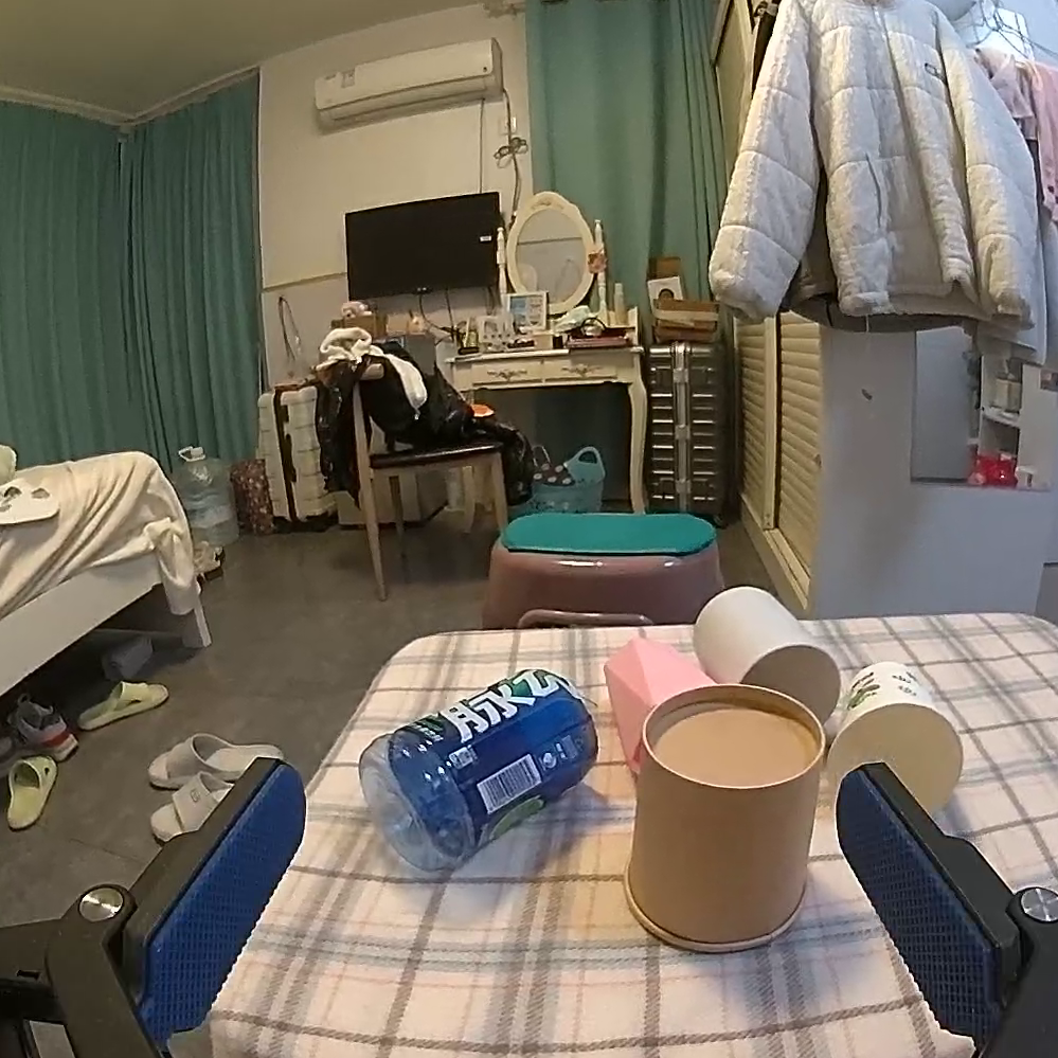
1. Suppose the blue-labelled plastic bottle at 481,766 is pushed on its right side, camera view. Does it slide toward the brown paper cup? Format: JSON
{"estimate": "no"}
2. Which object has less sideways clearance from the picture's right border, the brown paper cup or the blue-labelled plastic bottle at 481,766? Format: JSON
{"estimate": "the brown paper cup"}
